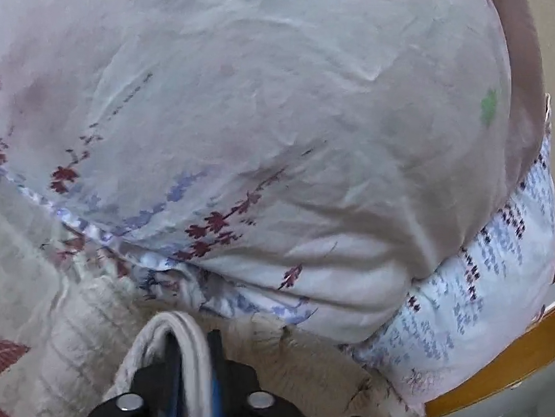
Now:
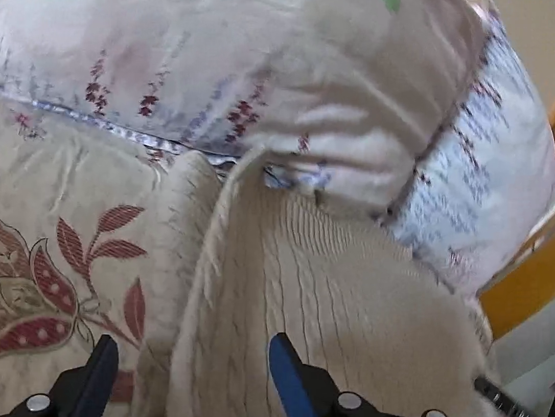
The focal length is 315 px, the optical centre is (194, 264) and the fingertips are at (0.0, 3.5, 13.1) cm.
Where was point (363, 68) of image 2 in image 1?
[415, 196]
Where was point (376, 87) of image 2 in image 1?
[417, 219]
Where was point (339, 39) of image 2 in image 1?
[407, 149]
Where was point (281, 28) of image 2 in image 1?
[326, 107]
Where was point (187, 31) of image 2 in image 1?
[150, 69]
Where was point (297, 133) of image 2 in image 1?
[286, 265]
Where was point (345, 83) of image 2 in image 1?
[383, 214]
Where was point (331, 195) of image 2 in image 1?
[302, 332]
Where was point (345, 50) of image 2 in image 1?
[407, 168]
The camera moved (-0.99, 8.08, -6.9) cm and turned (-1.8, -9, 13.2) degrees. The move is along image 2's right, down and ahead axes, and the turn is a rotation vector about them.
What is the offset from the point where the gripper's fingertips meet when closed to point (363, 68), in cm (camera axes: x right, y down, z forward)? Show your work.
Same point in image 1: (415, 196)
Lens distortion: too large to triangulate
Depth ≈ 17.2 cm
Right of the camera ≈ 12.3 cm
Down from the camera ≈ -14.2 cm
Offset = (right, down, depth) - fingertips = (12.3, -14.2, 17.2) - (0.0, 3.5, 13.1) = (12.3, -17.7, 4.1) cm
Would closing now pinch that exact spot? no
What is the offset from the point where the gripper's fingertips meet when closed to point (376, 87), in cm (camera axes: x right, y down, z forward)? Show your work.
Same point in image 1: (417, 219)
Lens distortion: too large to triangulate
Depth ≈ 18.7 cm
Right of the camera ≈ 14.3 cm
Down from the camera ≈ -13.8 cm
Offset = (right, down, depth) - fingertips = (14.3, -13.8, 18.7) - (0.0, 3.5, 13.1) = (14.3, -17.3, 5.6) cm
Would closing now pinch that exact spot? no
